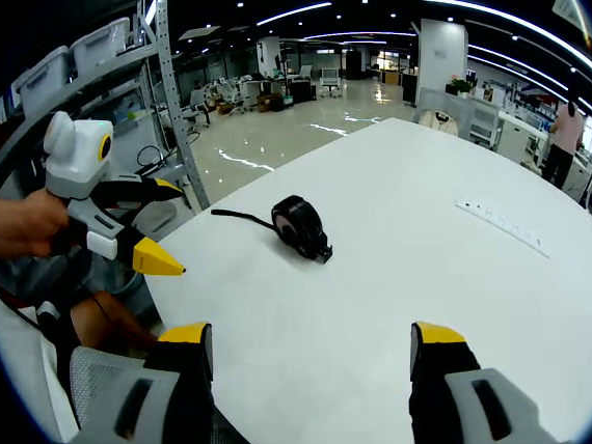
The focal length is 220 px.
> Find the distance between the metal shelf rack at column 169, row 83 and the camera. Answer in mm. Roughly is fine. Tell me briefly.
598 millimeters, roughly.
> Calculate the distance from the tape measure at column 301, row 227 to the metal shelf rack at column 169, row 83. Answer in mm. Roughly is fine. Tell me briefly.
Looks like 767 millimeters.
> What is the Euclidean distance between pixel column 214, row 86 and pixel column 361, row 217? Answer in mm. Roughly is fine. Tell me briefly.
My estimate is 5913 millimeters.
